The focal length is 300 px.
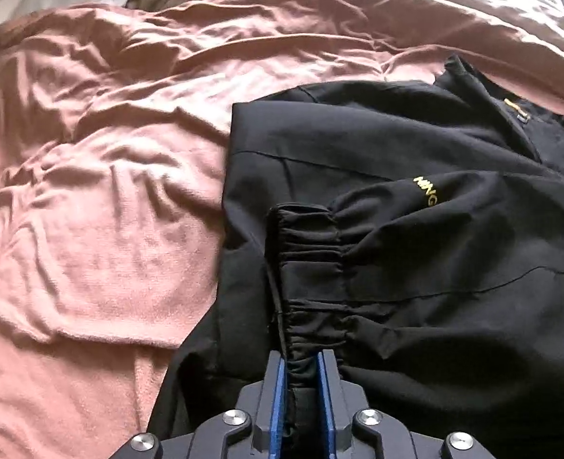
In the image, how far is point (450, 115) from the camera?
0.22 metres

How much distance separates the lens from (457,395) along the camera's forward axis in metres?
0.10

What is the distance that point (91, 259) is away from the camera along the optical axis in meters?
0.19

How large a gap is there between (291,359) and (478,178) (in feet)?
0.52

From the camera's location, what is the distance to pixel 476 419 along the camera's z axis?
87mm

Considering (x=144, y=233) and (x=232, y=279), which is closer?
(x=232, y=279)

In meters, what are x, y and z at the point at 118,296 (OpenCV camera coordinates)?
(-0.103, 0.038, 0.165)

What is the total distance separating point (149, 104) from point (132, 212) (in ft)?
0.53

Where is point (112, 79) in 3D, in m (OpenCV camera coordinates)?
(-0.250, -0.233, 0.356)

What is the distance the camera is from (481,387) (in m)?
0.10

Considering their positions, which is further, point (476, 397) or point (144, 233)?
point (144, 233)

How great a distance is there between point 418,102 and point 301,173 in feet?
0.47

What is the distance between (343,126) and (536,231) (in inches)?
5.81

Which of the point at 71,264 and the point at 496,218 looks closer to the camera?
the point at 496,218

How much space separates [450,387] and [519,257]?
94 millimetres

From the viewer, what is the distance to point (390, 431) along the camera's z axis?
62 mm

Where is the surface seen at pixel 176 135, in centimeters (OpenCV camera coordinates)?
(-9.8, -9.1, 26.1)

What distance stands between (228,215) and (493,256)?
149mm

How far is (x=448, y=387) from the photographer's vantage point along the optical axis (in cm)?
9.9

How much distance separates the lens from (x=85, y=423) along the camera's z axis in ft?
0.38

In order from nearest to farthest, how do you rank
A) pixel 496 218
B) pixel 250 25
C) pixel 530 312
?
pixel 530 312 < pixel 496 218 < pixel 250 25

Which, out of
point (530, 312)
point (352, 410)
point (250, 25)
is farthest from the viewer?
point (250, 25)

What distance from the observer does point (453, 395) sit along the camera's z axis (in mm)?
96
